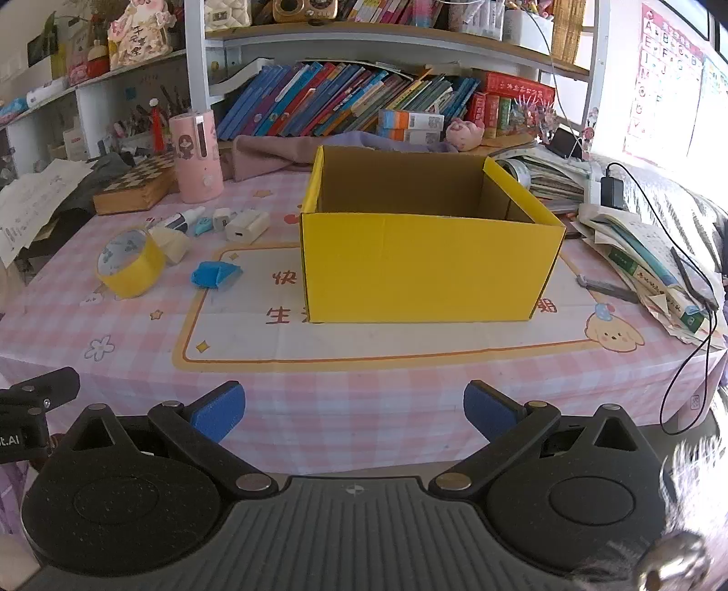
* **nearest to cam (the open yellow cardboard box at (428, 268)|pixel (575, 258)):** open yellow cardboard box at (428, 268)
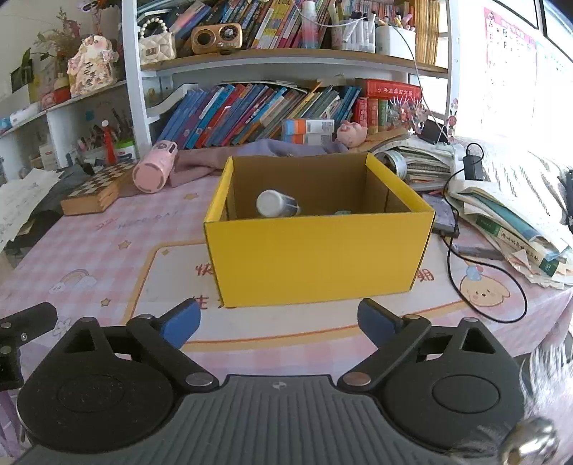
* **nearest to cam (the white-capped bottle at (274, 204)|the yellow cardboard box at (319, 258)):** yellow cardboard box
